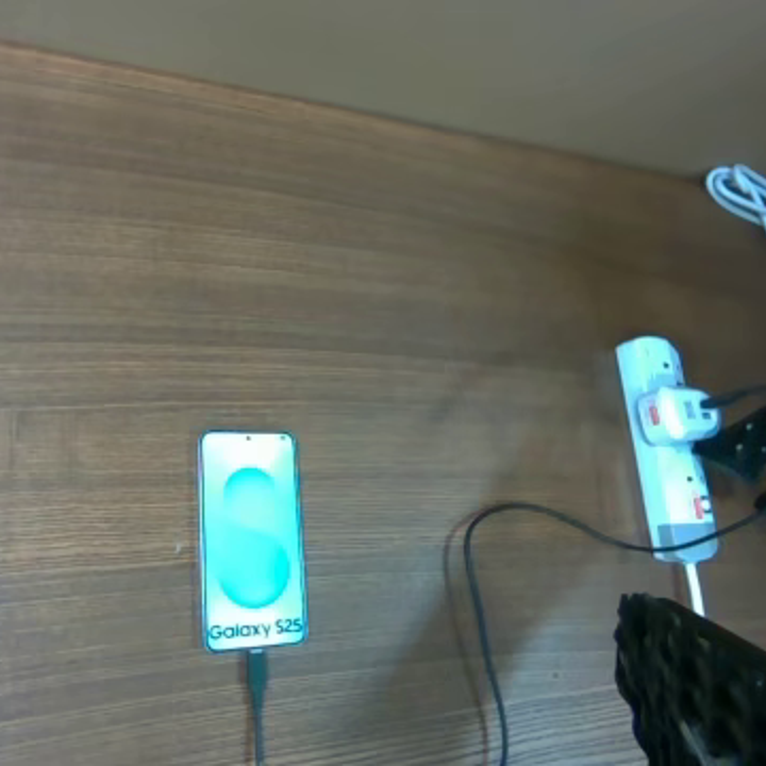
fingertips to the turquoise-screened rectangular phone located at (254, 598) - 385mm
